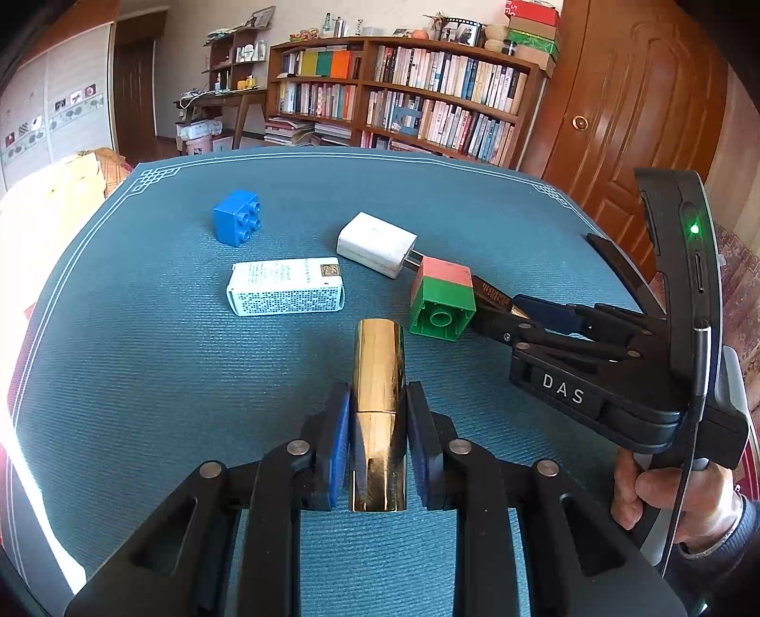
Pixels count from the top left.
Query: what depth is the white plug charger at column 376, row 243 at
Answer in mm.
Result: 194 mm
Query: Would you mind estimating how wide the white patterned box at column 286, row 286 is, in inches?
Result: 1.3 in
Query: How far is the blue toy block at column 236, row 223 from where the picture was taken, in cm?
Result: 18.3 cm
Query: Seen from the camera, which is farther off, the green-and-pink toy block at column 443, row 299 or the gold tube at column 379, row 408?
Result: the green-and-pink toy block
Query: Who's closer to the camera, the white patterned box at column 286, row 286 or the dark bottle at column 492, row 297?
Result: the white patterned box
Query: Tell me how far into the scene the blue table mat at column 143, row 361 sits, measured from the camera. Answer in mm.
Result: 130 mm
